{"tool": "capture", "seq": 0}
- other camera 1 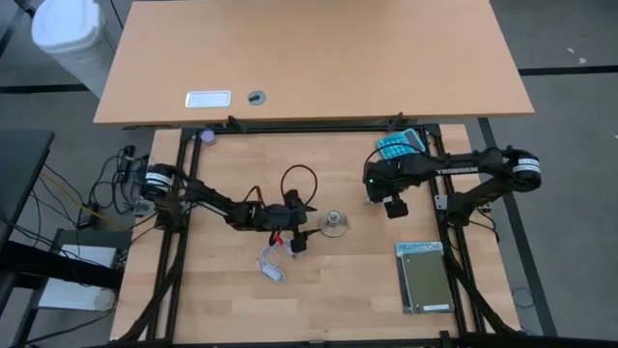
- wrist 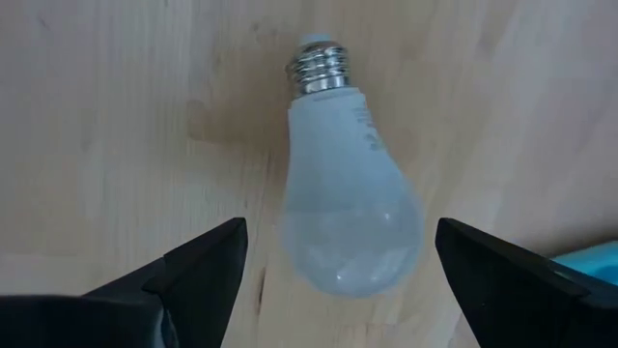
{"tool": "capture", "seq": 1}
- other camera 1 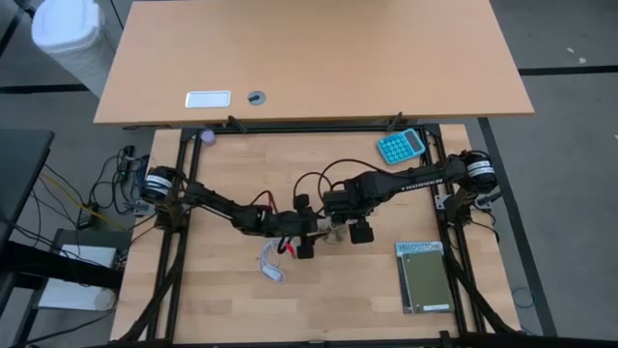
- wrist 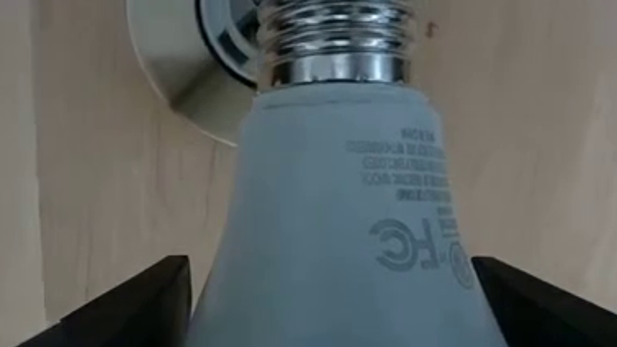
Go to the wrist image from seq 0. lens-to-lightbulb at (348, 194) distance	0.108 meters
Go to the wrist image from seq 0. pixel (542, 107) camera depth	0.163 meters
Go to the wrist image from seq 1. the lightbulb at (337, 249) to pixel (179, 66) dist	0.140 meters
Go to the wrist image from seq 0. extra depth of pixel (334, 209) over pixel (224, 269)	0.023 meters
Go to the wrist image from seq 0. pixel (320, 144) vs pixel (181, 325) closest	pixel (181, 325)
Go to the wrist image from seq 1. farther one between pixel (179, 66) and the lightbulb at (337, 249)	pixel (179, 66)
